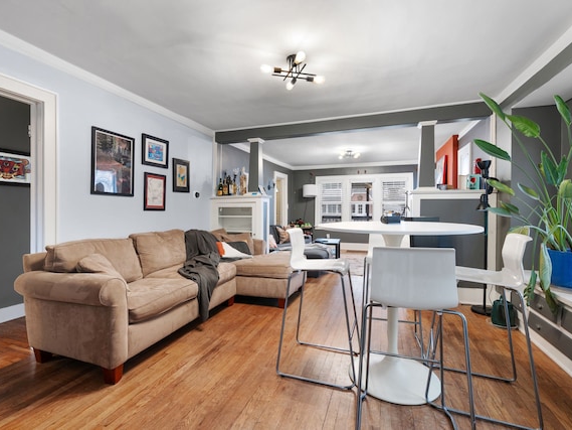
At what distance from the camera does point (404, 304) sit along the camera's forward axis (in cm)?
141

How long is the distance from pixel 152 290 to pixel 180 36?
6.51 ft

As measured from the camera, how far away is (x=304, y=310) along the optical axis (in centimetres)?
323

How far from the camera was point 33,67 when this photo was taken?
7.91ft

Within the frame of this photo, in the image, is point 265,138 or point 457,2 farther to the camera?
point 265,138

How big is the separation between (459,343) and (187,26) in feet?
10.8

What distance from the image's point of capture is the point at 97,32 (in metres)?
2.18

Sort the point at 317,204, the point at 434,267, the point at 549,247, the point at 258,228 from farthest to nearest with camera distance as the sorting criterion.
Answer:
the point at 317,204
the point at 258,228
the point at 549,247
the point at 434,267

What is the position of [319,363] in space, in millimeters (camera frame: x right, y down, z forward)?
(237, 1072, 2111)

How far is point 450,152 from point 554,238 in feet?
11.0

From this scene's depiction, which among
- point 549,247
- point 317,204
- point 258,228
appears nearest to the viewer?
point 549,247

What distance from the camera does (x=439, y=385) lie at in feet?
6.03

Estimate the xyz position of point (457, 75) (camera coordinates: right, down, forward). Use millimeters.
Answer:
(1686, -1374, 2914)

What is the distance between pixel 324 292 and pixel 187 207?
232cm

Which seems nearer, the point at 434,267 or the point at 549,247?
the point at 434,267

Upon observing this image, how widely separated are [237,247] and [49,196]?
7.11 feet

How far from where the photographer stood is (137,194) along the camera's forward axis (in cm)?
343

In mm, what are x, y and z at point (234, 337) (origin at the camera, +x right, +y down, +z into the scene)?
(-450, 1068, 2509)

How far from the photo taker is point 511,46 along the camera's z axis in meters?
2.43

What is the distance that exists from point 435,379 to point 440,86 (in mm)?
2831

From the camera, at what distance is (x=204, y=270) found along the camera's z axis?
2.91 meters

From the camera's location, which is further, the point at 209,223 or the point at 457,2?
the point at 209,223

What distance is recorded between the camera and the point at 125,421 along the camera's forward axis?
148 cm
